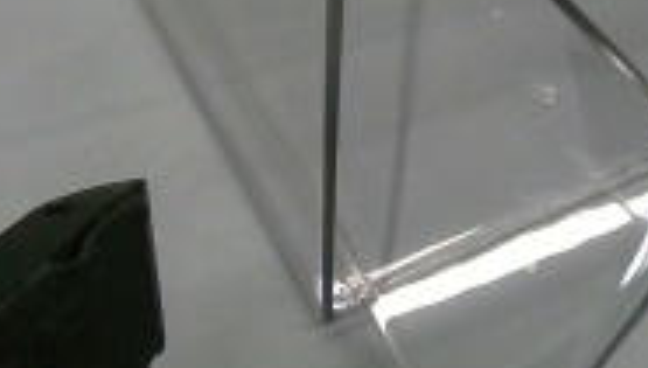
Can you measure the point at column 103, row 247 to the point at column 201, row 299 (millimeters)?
about 81 mm
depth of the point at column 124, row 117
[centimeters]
about 19.2 cm
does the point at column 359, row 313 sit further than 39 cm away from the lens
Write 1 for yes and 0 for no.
0
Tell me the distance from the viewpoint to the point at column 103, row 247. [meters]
about 0.083 m
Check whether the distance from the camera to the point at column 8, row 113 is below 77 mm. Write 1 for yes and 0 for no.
0
